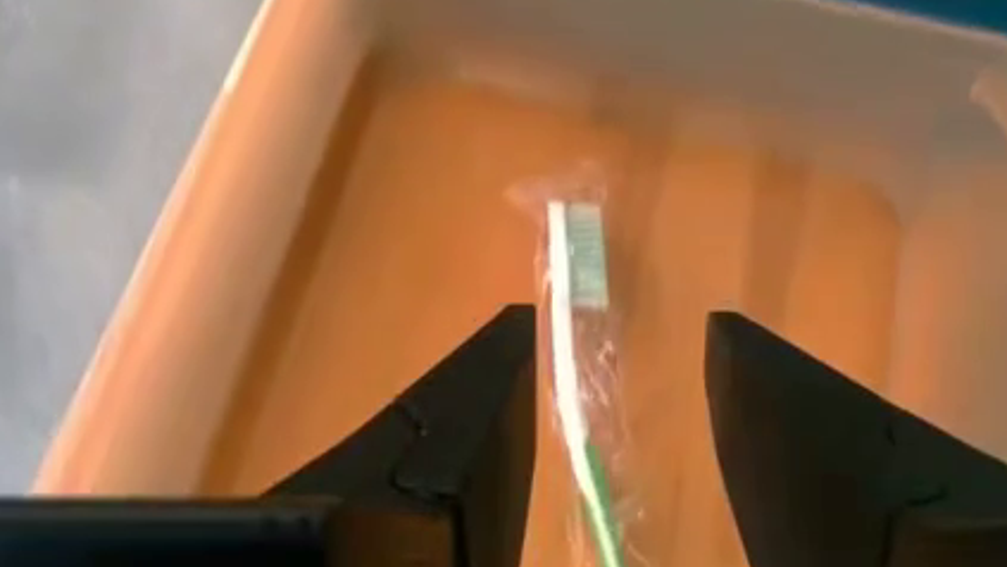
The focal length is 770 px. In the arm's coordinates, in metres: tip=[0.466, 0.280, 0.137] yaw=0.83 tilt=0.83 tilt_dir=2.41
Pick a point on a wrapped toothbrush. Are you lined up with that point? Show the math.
Wrapped toothbrush: at (582, 382)
Going straight down, the gripper lands at: (604, 469)
Error right in the image ≈ -0.005 m
Error up in the image ≈ 0.021 m
Image right, in the arm's axes = (cos(yaw), sin(yaw)) = (cos(0.83), sin(0.83)) = (0.675, 0.738)
Image up, in the arm's axes = (-sin(yaw), cos(yaw)) = (-0.738, 0.675)
Move = error right * image right + error up * image up = -0.005 * (0.675, 0.738) + 0.021 * (-0.738, 0.675) = (-0.019, 0.010) m
Target = tip + move = (0.466, 0.280) + (-0.019, 0.010) = (0.447, 0.290) m
Distance to move = sqrt((-0.019)^2 + 0.010^2) = 0.021 m
Lined up (within 0.02 m)? 0.021 >= 0.02, so no
